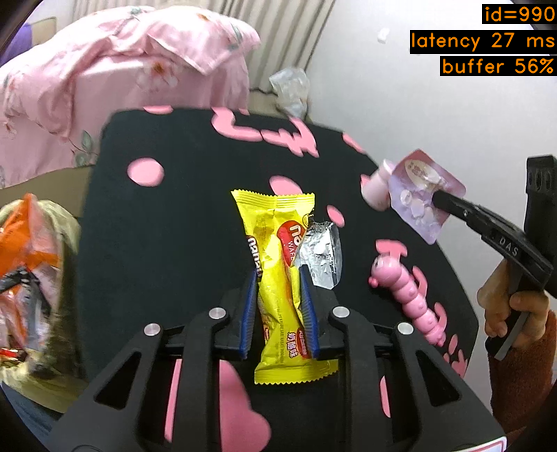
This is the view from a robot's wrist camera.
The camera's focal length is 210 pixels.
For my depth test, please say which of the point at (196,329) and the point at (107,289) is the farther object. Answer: The point at (107,289).
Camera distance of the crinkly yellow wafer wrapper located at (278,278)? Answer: 109 mm.
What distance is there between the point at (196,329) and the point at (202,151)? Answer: 231 mm.
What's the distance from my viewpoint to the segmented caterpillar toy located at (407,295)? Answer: 188 mm.
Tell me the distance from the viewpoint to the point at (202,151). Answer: 248 mm.
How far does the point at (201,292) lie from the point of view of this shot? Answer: 145 mm.
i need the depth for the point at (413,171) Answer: 168 mm.
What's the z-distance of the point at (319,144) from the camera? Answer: 387 mm.
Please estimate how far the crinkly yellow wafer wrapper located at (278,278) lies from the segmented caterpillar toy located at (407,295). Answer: 169 mm.
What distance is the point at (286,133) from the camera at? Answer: 365 mm.
